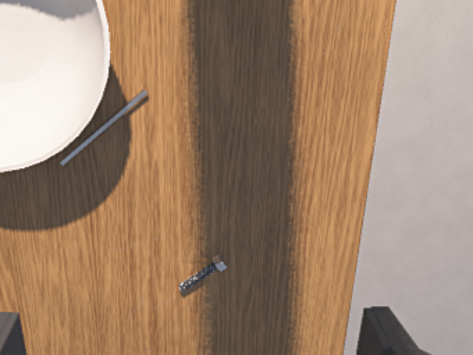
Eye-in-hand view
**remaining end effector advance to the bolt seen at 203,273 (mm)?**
I'd say 197 millimetres.

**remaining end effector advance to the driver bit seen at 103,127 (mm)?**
I'd say 207 millimetres.

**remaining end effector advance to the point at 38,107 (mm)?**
I'd say 199 millimetres.

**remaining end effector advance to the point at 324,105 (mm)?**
I'd say 213 millimetres.

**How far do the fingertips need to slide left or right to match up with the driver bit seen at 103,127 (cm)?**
Probably 6.4 centimetres to the left.

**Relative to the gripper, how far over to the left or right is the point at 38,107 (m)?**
It comes to 0.105 metres to the left.

